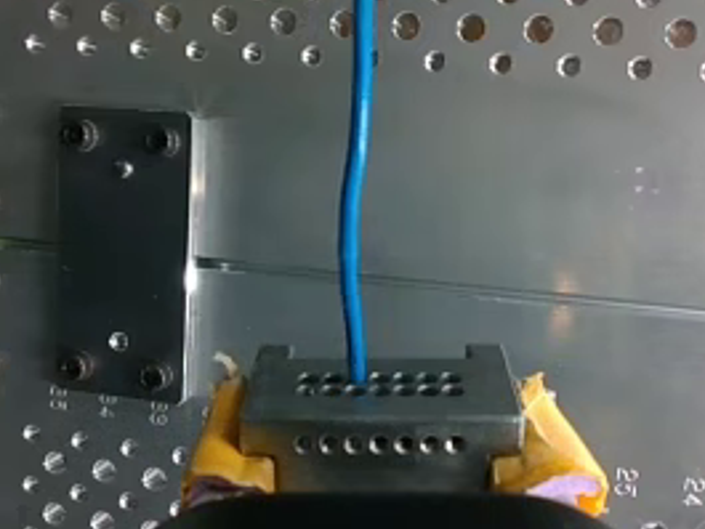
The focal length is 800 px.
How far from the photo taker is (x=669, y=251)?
238 millimetres

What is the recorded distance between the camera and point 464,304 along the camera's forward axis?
25.4cm

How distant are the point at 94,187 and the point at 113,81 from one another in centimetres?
3.6

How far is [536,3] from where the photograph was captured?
0.241 meters

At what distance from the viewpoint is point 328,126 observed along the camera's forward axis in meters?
0.260

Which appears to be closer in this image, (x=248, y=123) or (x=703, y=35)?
(x=703, y=35)

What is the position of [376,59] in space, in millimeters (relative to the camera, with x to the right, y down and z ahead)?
(8, -64, 254)

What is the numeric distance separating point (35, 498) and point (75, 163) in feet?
0.415

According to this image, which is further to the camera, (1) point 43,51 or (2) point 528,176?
(1) point 43,51

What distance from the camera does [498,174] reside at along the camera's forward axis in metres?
0.248

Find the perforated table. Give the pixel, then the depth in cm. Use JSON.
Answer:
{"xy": [661, 221], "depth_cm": 23.8}

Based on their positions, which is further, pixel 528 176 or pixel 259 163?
pixel 259 163

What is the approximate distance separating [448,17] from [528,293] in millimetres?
88

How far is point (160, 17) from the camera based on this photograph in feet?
0.886

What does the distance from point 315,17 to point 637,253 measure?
0.124 metres

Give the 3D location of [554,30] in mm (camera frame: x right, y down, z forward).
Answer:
(60, -69, 240)

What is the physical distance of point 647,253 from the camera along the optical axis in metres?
0.239

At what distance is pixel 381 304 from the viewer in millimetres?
261
